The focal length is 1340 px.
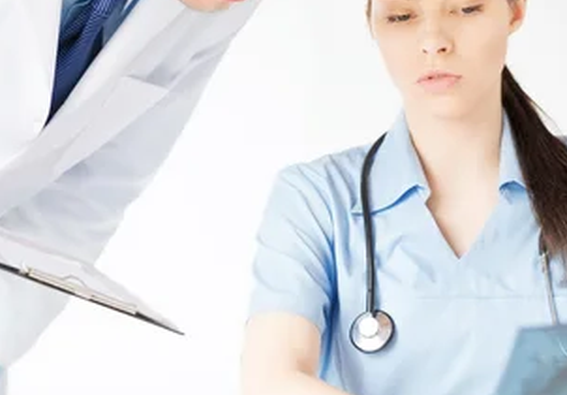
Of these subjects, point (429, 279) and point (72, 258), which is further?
point (429, 279)

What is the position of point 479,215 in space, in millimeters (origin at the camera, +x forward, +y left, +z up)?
(1482, -219, -20)

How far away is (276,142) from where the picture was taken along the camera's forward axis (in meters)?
3.33

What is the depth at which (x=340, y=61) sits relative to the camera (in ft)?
10.8

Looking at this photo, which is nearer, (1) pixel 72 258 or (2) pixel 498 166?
(1) pixel 72 258

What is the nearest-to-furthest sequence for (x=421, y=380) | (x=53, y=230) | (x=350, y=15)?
(x=421, y=380)
(x=53, y=230)
(x=350, y=15)

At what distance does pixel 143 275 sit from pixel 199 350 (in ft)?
0.77

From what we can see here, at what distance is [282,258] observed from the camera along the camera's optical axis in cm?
137

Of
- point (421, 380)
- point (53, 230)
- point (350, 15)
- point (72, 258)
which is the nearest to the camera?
point (72, 258)

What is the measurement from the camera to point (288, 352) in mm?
1255

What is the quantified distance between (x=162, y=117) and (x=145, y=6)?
0.80ft

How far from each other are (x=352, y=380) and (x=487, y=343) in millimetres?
148

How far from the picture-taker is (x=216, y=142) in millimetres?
3326

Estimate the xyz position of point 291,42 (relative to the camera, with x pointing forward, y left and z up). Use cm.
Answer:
(331, -2, 38)

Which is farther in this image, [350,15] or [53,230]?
[350,15]

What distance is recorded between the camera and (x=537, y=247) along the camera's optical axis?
4.75ft

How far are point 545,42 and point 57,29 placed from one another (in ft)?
6.84

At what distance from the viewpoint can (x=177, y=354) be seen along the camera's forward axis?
339cm

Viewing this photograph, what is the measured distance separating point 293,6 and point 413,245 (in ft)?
6.36

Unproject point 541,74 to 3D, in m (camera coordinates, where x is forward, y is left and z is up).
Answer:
(3.32, -0.65, 0.31)

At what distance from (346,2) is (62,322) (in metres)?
1.06

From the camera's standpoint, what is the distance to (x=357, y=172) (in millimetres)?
1491

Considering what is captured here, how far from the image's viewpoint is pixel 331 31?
3.30 m
